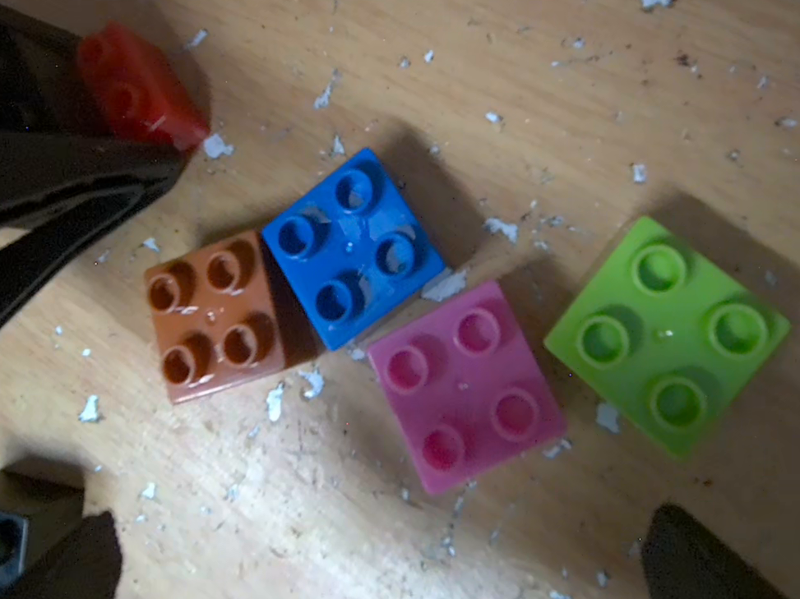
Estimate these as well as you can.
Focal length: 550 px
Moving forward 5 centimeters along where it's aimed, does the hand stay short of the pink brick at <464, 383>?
No.
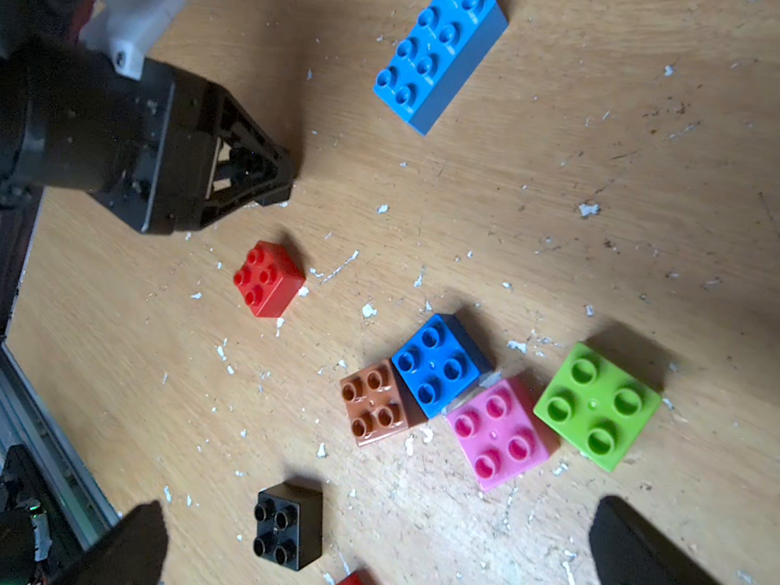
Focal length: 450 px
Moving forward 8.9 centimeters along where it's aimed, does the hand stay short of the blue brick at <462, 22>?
Yes.
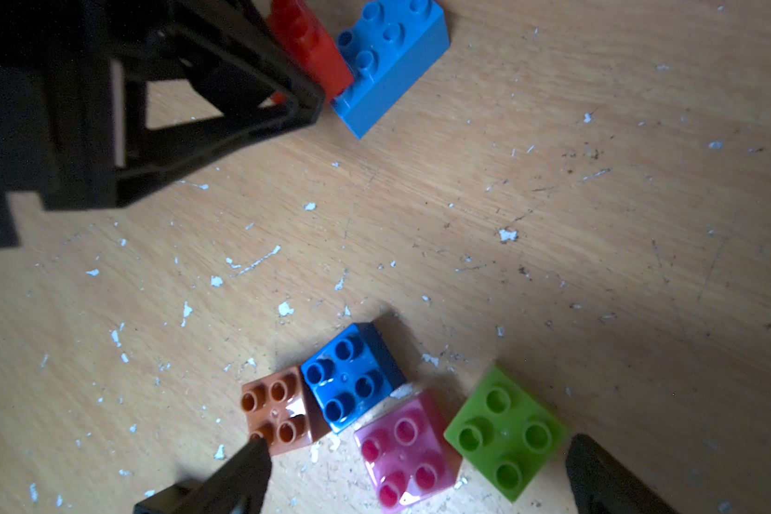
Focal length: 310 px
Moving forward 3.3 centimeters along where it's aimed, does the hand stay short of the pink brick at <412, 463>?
No.
